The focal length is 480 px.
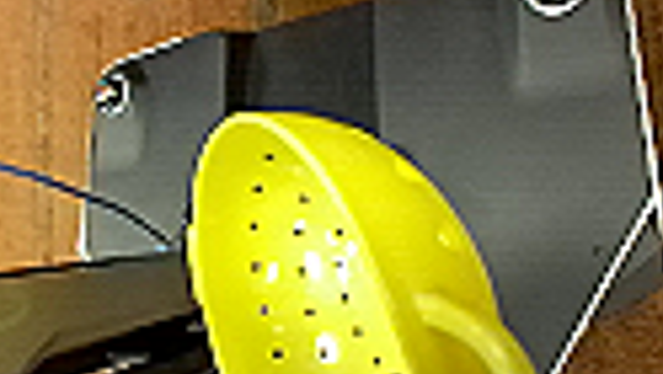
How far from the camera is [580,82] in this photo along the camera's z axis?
1.271 feet

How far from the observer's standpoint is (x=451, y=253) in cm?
13.5

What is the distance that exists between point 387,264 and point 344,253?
0.262 feet

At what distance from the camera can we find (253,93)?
1.971 feet

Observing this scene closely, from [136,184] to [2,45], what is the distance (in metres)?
0.93

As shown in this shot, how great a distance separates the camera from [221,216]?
0.668 ft

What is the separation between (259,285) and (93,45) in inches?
42.87

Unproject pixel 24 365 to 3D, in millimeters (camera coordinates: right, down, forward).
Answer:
(-112, 66, 187)

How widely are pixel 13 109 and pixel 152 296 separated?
4.047 feet

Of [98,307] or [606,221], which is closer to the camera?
[98,307]

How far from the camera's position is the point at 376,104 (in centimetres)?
47.2

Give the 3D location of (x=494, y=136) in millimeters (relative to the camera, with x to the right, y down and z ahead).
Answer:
(144, -45, 415)

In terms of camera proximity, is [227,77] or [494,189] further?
[227,77]

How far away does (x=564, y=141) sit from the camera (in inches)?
15.21

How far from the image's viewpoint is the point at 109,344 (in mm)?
298

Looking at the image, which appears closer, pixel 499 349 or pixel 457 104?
pixel 499 349

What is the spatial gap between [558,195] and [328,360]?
10.72 inches

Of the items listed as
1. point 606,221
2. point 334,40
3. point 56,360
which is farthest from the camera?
point 334,40

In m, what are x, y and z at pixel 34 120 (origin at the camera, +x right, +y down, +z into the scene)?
(-0.692, -0.157, 1.198)

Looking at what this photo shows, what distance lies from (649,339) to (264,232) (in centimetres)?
59.7

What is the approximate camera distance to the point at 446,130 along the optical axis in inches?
17.18

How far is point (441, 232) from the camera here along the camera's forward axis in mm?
138

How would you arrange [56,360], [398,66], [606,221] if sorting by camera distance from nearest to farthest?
[56,360], [606,221], [398,66]
